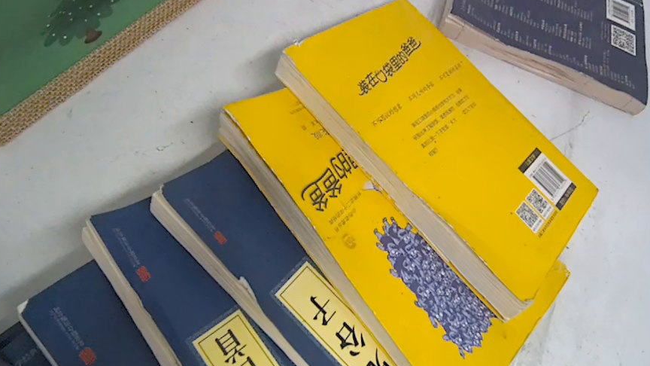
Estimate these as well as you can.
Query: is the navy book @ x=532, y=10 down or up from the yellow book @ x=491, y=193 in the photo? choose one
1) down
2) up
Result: 2
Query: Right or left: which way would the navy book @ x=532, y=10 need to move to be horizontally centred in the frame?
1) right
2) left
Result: 2
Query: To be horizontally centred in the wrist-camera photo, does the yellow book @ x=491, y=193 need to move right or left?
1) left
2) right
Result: 1
